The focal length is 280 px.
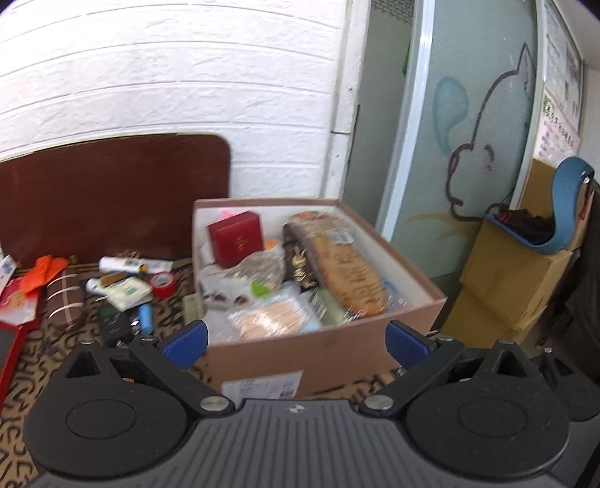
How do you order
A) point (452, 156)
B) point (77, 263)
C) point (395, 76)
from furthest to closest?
1. point (395, 76)
2. point (452, 156)
3. point (77, 263)

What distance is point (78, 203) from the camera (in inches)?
14.39

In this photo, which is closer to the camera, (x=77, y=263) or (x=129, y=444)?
(x=129, y=444)

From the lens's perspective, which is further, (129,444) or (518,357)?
(518,357)

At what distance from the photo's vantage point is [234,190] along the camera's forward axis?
0.518 m

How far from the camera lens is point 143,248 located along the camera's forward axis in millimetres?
453

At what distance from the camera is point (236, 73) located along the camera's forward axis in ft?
1.329

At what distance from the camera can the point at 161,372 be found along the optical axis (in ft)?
0.235

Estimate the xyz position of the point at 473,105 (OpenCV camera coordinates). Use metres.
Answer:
(0.513, -0.430, 0.594)

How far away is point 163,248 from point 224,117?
0.848ft

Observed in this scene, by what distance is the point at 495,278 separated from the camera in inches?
30.30

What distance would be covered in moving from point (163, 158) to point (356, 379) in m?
0.426

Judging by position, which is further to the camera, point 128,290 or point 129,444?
point 128,290

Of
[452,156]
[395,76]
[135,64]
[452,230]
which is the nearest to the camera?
[135,64]

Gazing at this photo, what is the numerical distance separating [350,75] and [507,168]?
78.7 centimetres

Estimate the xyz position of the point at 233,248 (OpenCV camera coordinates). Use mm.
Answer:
(-94, -10, 420)

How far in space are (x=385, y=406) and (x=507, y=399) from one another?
3.4 centimetres

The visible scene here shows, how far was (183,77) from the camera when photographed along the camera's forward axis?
14.71 inches

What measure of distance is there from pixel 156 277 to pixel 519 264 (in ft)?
3.164

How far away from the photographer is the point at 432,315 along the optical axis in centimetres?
28.8

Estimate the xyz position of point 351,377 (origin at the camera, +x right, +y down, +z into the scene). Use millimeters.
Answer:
(66, 143, 301)

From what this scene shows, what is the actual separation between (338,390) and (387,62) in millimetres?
1712

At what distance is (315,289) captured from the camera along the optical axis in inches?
14.04
